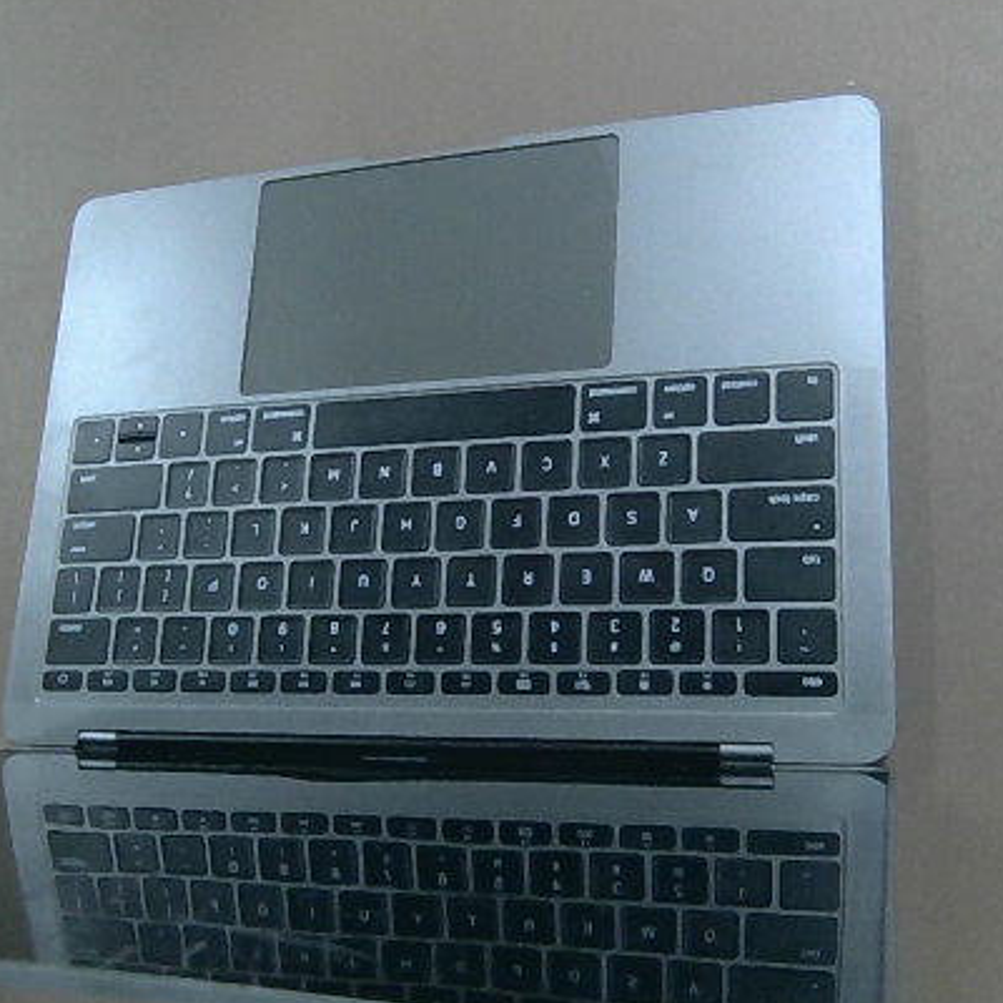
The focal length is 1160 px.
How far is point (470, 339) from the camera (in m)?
0.390
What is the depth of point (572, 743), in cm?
35.1
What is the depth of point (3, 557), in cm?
43.9
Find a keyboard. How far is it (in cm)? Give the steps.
Pixel: (618, 535)
Endpoints: (434, 391), (444, 692)
Size in the image = sqrt((444 - 434)^2 + (692 - 391)^2) = 301 px
Physical size: about 10.1 cm
Distance = focal length * physical size / size in the image = 1160 * 10.1 / 301 = 38.9 cm
